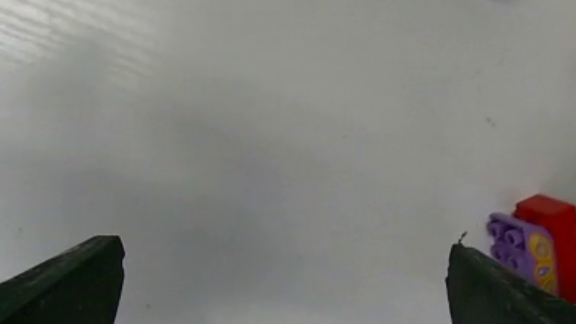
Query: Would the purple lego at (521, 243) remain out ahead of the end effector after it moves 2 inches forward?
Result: yes
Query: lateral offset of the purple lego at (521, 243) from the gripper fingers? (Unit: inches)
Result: right by 5.1
